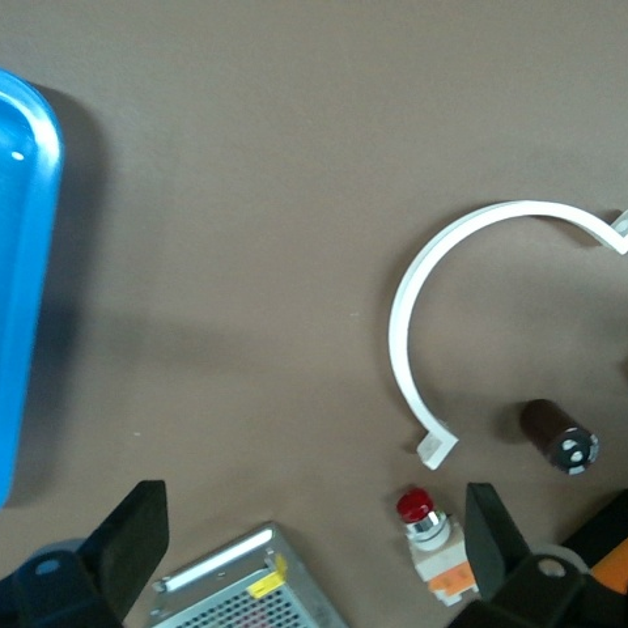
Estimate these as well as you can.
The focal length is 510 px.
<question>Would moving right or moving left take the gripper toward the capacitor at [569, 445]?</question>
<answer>Right</answer>
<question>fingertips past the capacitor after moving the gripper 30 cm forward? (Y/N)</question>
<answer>Y</answer>
